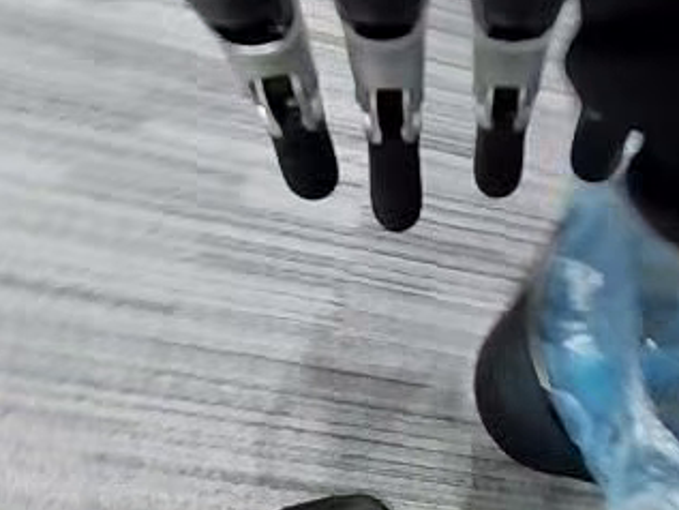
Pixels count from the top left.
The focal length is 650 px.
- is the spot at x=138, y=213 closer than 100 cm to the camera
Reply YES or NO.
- YES.
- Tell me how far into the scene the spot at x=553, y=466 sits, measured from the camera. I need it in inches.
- Around 20.4 in.
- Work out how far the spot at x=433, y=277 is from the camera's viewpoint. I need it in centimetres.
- Around 59.7 cm.
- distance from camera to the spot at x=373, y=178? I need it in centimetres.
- Around 17.5 cm.
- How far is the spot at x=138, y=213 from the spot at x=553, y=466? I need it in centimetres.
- Around 42.0 cm.
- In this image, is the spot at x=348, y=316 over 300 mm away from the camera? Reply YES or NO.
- YES.
